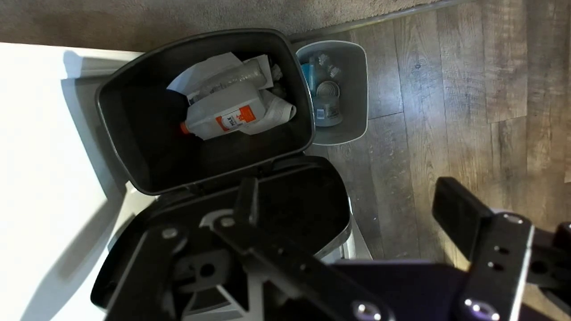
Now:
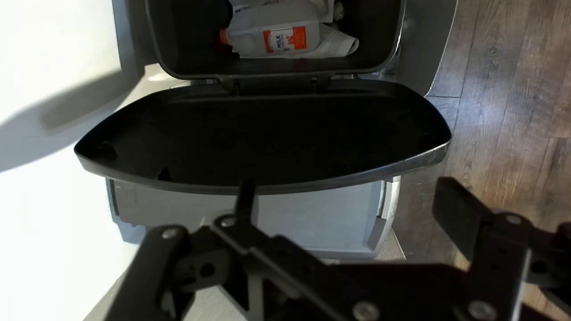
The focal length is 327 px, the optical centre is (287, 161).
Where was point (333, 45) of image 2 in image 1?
[277, 112]
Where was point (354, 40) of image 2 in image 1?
[291, 106]
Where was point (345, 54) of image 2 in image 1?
[287, 119]
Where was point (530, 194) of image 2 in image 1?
[490, 175]
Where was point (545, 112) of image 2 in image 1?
[479, 104]
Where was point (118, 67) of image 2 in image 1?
[105, 199]
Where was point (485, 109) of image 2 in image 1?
[427, 116]
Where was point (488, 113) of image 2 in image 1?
[431, 118]
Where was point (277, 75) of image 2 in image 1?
[230, 172]
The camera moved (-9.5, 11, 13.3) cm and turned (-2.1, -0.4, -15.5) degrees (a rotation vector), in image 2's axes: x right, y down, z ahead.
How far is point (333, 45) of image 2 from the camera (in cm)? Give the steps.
Match in image 1: (277, 112)
Lens distortion: small
With the camera's turn undone = (277, 112) rotated by (2.1, 0.4, 15.5) degrees = (294, 99)
Parallax in y = 99 - 45 = 54 px
Pixels from centre = 99 - 161 = -62 px
Depth = (focal length * move down - pixels from centre * move ahead) / parallax = (327 * 11 - (-62) * 13.3) / 54 = (3597 - (-824.6)) / 54 = 4421.6 / 54 = 81.9 cm
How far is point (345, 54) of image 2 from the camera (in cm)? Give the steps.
Match in image 1: (287, 119)
Lens distortion: small
With the camera's turn undone = (287, 119) rotated by (2.1, 0.4, 15.5) degrees = (302, 109)
Parallax in y = 109 - 54 = 55 px
Pixels from centre = 109 - 161 = -52 px
Depth = (focal length * move down - pixels from centre * move ahead) / parallax = (327 * 11 - (-52) * 13.3) / 55 = (3597 - (-691.6)) / 55 = 4288.6 / 55 = 78.0 cm
